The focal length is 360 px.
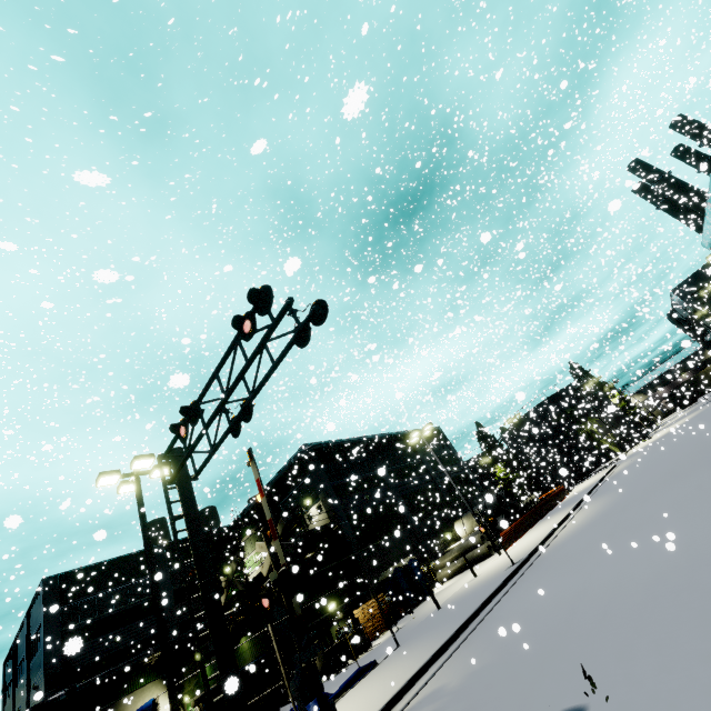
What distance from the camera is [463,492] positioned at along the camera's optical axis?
142ft

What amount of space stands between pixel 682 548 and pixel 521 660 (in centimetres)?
447

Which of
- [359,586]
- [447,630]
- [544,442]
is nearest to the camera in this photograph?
[447,630]

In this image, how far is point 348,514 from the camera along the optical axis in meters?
30.3

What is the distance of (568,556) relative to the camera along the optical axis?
1383 cm

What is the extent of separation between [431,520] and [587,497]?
31.0 m

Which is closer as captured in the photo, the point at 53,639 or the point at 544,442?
the point at 53,639

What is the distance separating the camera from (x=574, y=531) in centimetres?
1784

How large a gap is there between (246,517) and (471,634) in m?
29.1

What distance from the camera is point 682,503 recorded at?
11.4m

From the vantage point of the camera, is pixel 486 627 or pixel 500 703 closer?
pixel 500 703

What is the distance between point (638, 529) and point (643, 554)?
10.2 feet

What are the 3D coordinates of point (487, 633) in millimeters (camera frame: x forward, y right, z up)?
(10664, 3949, -8348)

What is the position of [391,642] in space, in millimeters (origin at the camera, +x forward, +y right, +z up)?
(18109, 1839, -14629)

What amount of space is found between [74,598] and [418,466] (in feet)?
109

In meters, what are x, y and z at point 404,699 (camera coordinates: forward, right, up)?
(9.22, 1.28, -8.92)

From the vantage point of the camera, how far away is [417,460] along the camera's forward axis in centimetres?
4228

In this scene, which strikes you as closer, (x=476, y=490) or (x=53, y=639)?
(x=53, y=639)

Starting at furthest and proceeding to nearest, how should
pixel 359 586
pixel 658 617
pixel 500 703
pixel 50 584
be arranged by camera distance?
pixel 50 584 > pixel 359 586 > pixel 500 703 > pixel 658 617

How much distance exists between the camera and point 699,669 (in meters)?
4.34

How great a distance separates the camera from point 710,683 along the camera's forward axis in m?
4.04

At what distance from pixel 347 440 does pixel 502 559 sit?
16.6m

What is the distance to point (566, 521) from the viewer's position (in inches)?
878
